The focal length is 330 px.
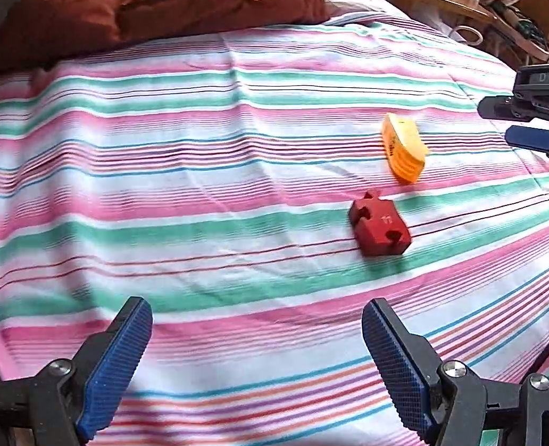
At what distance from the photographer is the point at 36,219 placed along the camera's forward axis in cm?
17.8

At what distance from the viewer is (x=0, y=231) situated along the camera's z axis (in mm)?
177

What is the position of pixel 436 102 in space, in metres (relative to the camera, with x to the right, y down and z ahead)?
(0.197, -0.142, 0.341)

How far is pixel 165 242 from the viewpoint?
19.0 centimetres

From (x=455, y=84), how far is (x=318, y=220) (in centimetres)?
34.9

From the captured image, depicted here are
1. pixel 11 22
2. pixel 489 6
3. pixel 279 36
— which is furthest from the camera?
pixel 489 6

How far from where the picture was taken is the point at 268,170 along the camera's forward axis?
9.24 inches

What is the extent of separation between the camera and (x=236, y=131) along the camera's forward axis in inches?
10.14

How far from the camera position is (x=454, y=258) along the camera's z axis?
217 mm

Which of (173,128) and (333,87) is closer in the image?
(173,128)

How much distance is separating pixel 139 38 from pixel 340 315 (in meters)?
0.356

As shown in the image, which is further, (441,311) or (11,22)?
(11,22)

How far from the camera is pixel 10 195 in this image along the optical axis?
19.5cm

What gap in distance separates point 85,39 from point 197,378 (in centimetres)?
35.7

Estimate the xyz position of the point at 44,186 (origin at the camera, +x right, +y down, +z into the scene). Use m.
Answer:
(-0.164, -0.025, 0.191)

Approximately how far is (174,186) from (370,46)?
36.0cm

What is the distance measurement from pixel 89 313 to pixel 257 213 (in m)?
0.121

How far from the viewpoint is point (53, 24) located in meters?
0.248

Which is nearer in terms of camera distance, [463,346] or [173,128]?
[463,346]

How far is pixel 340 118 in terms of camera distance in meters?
0.291

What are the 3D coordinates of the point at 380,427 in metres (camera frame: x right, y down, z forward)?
(0.057, 0.108, 0.141)

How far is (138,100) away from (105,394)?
0.861 feet

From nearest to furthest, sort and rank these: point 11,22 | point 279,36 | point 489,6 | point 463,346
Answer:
point 463,346
point 11,22
point 279,36
point 489,6
